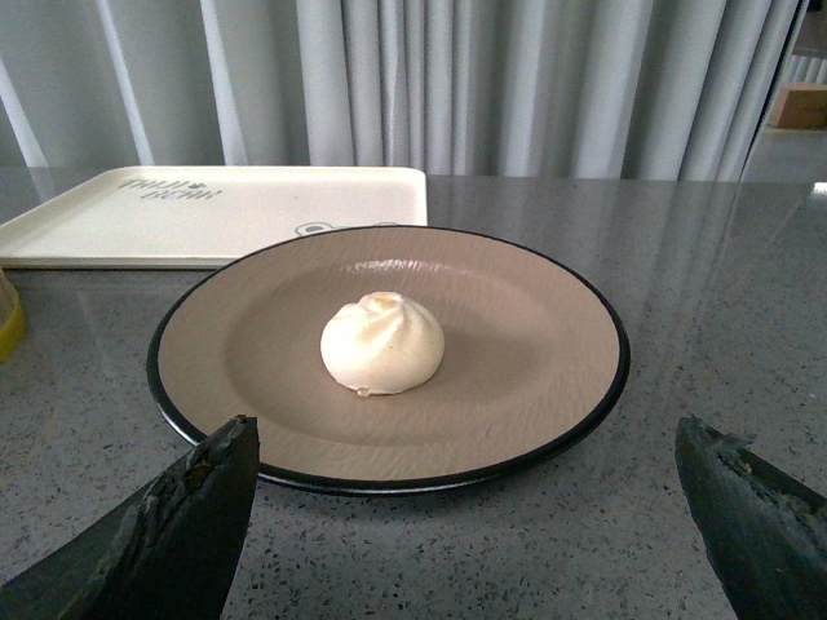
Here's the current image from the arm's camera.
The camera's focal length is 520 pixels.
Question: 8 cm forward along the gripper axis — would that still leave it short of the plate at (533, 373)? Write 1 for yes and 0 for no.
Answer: 1

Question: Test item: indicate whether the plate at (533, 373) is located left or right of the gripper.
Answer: Right.

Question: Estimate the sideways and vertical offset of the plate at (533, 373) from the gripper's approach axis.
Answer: 4.8 cm to the right / 7.6 cm down.

